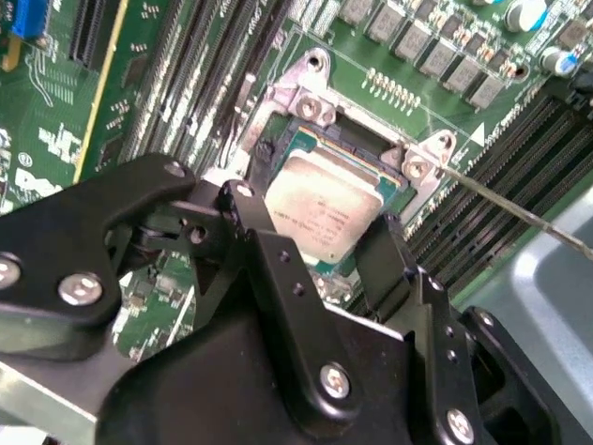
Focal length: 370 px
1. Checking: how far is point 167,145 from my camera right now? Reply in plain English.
I'd say 13.9 cm.
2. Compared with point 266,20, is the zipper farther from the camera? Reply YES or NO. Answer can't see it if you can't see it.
can't see it
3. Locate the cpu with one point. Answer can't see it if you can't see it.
326,204
